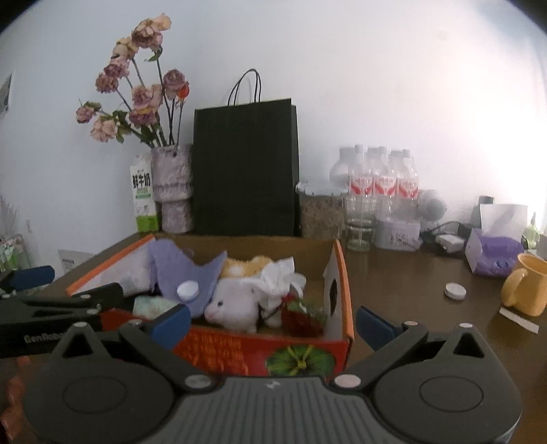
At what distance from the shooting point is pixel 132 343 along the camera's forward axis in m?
0.07

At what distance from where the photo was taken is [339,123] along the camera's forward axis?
586 mm

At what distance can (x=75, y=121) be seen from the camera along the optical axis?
28.44 inches

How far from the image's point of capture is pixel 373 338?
110 mm

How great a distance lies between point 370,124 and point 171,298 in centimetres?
59.9

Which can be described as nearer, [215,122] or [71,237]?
[215,122]

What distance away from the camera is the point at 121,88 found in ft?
2.11

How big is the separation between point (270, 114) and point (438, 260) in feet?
1.60

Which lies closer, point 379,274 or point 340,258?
point 340,258

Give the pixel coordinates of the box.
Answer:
(308,348)

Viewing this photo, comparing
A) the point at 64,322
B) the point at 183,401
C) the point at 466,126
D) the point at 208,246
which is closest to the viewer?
the point at 183,401

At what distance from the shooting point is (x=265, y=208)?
1.918 feet

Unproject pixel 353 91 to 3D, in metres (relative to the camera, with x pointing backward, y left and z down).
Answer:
(-0.544, -0.204, -0.398)

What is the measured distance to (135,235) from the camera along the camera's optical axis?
2.200 ft

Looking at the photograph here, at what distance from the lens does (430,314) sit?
307 mm

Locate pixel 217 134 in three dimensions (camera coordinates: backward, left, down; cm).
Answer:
(-55.5, 13.5, -26.6)

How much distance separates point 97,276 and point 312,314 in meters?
0.29

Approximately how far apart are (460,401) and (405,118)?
2.265ft
